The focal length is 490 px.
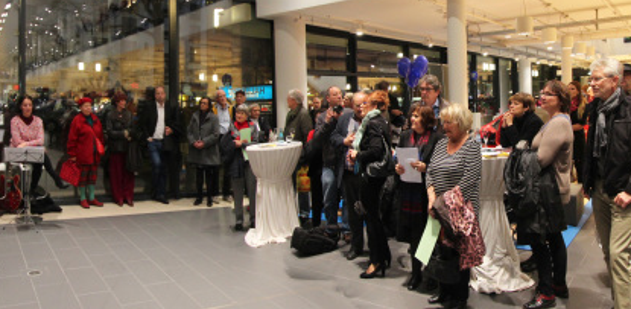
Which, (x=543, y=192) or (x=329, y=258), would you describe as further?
(x=329, y=258)

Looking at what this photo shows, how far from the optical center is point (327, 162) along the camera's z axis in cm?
524

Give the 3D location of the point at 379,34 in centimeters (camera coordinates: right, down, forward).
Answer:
(163, -303, 1203)

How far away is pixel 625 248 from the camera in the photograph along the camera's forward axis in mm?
2906

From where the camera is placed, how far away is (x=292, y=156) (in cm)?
548

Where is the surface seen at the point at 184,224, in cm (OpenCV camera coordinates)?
(-170, 90, 651)

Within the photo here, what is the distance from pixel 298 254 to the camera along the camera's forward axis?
5033 millimetres

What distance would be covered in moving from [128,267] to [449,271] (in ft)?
9.86

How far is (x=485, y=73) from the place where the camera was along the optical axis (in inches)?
677

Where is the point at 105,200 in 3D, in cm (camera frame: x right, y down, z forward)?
(-336, 71, 804)

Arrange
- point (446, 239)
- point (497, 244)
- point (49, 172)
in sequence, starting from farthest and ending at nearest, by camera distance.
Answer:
point (49, 172)
point (497, 244)
point (446, 239)

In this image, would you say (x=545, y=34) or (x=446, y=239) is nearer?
(x=446, y=239)

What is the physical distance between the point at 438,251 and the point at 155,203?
5816mm

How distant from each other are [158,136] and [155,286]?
167 inches

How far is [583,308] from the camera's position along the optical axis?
355 centimetres

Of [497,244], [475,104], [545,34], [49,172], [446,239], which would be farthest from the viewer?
[475,104]

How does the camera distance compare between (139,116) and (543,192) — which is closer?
(543,192)

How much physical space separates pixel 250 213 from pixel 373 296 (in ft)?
8.19

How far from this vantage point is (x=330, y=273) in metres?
4.48

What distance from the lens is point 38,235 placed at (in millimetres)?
5879

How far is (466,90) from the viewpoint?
7.53m

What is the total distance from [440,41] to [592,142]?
11453 mm

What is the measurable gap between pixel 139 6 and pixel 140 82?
4.22ft
